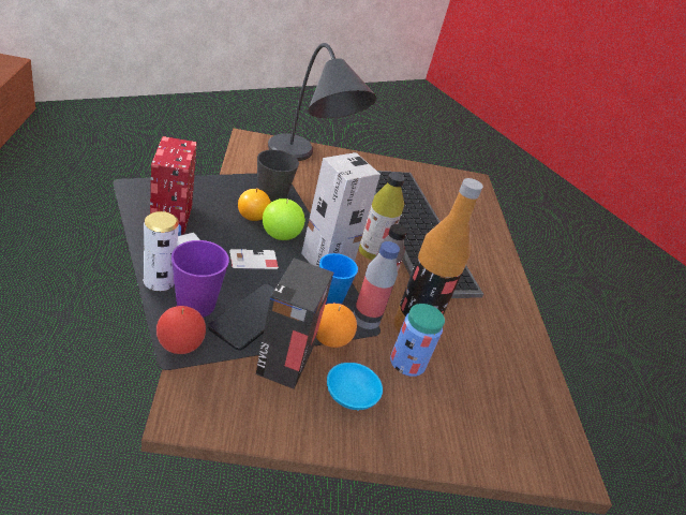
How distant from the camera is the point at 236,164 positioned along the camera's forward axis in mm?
1393

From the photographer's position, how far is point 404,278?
120.1 cm

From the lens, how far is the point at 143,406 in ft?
5.872

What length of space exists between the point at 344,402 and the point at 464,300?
1.281ft

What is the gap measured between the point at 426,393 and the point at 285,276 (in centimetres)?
30.7

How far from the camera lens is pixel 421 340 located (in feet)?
3.103

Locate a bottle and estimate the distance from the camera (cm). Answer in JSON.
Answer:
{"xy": [383, 215], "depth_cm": 115.8}

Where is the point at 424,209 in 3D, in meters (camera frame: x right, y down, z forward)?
(0.183, -0.107, 1.382)

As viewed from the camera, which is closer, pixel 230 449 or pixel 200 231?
pixel 230 449

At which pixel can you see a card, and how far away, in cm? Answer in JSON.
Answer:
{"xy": [253, 259], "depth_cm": 114.2}

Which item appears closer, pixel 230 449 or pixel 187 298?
pixel 230 449

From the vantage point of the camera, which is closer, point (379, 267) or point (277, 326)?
point (277, 326)

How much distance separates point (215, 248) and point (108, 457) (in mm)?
961

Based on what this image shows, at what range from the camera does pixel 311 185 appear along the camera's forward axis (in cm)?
139.4

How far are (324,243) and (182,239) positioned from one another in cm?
25.4

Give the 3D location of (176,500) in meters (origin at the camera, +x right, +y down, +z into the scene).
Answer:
(-0.439, 0.640, 1.592)

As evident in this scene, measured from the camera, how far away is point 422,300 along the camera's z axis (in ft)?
3.333

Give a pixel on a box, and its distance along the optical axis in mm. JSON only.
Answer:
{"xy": [293, 322], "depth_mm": 848}

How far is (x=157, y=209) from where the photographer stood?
110.6 cm

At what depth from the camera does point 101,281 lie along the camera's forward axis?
2.145 metres
